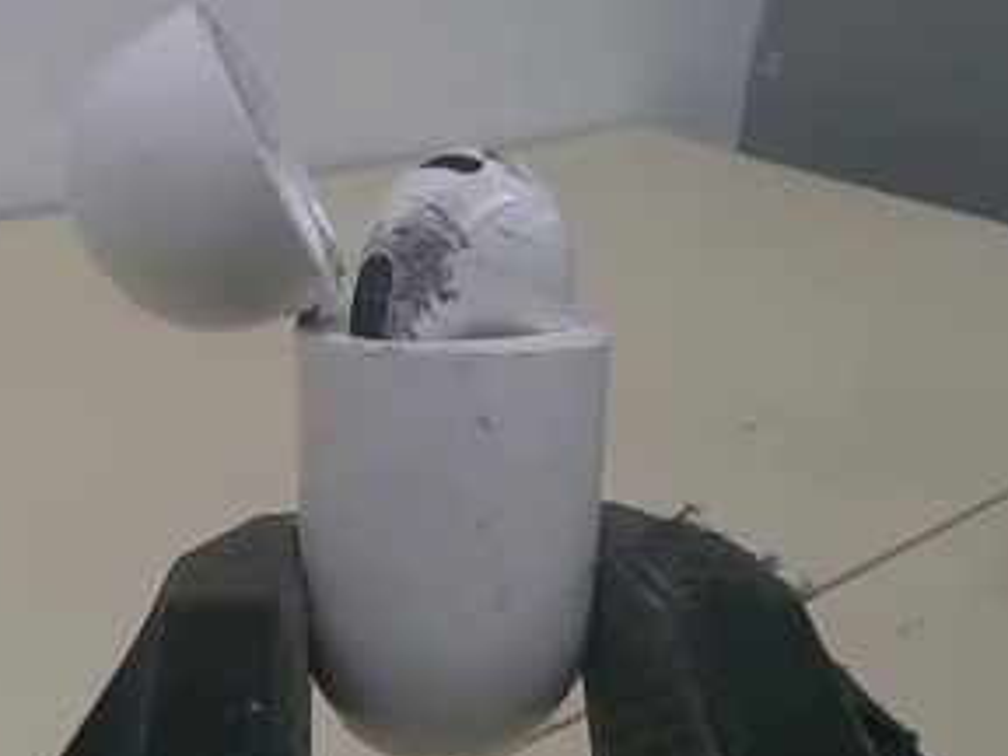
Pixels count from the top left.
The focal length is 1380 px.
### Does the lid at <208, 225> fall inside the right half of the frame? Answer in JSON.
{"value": "no"}

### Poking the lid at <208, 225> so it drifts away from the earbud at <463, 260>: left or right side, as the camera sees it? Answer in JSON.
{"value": "right"}

